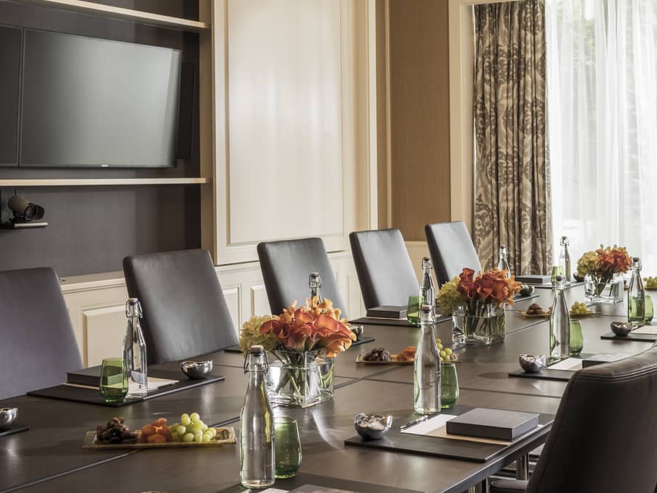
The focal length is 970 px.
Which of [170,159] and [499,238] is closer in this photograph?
[170,159]

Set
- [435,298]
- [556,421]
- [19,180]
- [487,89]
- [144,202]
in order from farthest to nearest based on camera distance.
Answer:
[487,89], [144,202], [19,180], [435,298], [556,421]

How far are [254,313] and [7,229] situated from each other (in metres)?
1.58

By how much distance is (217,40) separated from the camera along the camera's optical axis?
208 inches

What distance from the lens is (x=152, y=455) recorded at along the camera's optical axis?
6.12ft

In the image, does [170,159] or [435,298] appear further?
[170,159]

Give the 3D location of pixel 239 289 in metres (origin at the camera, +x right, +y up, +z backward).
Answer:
(-0.50, -0.24, -5.45)

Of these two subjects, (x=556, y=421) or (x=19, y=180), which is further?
(x=19, y=180)

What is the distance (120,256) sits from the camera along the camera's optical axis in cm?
508

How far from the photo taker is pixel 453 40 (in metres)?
6.60

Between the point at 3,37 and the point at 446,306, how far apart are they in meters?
2.45

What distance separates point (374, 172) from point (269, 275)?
2844mm

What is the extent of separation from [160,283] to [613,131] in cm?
417

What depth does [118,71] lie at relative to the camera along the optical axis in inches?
191

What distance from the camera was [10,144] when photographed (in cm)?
434

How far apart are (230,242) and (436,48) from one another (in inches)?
89.7

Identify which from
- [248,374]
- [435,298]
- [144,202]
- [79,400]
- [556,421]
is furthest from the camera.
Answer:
[144,202]

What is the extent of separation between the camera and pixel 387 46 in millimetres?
6870

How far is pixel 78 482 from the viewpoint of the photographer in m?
1.69

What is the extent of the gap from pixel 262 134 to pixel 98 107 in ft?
3.64

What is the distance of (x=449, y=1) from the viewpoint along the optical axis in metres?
6.58

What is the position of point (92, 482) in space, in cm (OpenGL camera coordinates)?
(-40, -40, -169)

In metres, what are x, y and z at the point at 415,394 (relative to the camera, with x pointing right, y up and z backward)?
(0.19, -0.32, -2.11)
